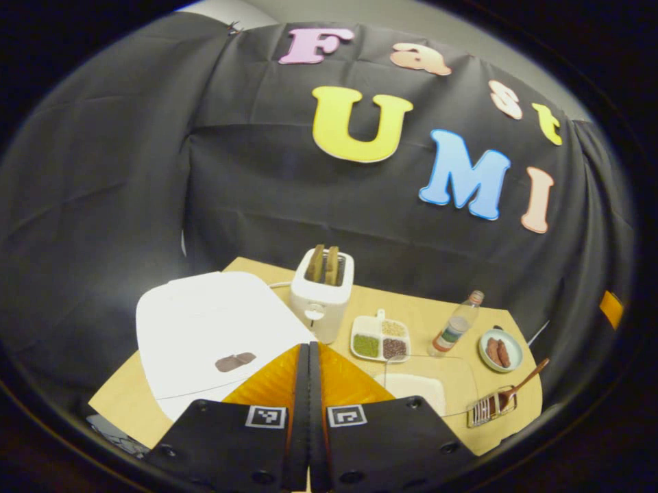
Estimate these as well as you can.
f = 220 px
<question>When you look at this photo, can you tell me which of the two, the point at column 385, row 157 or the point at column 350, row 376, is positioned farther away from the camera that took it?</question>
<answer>the point at column 385, row 157</answer>
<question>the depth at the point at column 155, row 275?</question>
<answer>736 mm</answer>
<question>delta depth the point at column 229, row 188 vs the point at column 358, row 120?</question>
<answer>139 mm</answer>
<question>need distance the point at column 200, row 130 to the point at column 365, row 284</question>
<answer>1043 mm</answer>
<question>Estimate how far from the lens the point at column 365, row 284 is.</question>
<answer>908 mm</answer>
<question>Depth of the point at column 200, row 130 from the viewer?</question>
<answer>687 mm</answer>
